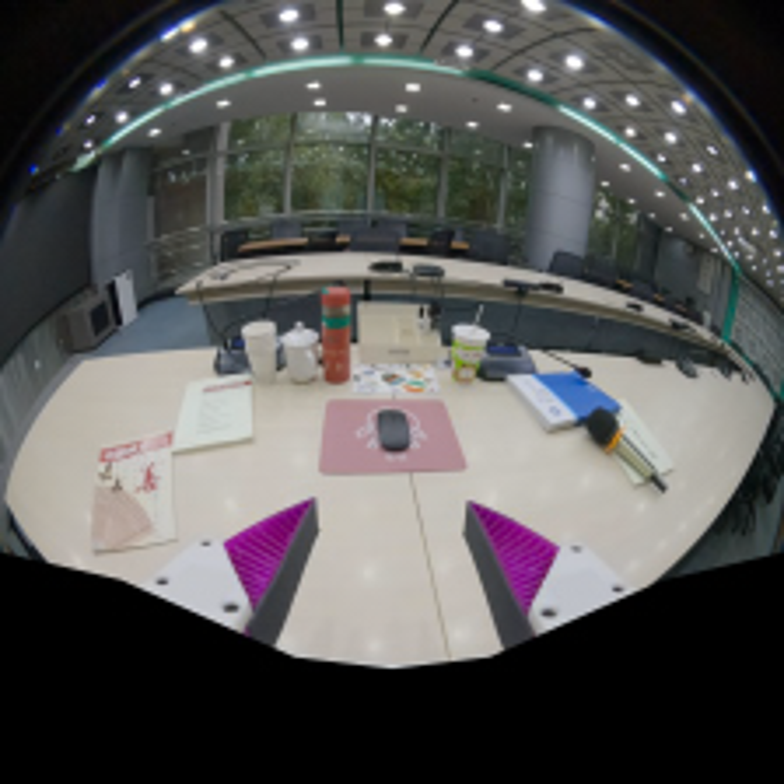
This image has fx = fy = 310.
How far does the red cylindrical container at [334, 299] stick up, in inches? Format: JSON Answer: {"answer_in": 8.7}
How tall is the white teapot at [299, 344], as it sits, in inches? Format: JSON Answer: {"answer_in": 5.0}
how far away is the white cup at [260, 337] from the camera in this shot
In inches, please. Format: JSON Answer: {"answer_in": 24.7}
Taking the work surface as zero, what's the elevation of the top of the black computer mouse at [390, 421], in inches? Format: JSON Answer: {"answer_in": 0.6}
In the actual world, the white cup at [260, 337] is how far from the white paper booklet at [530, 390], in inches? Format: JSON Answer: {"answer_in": 25.8}
